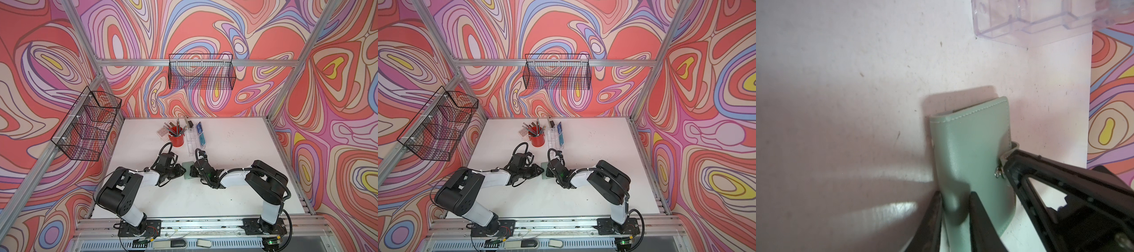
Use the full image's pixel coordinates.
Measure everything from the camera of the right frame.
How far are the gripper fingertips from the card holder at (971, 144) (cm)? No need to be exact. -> 4 cm
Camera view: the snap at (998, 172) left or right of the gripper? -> Right
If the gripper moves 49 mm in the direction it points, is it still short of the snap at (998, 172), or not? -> No
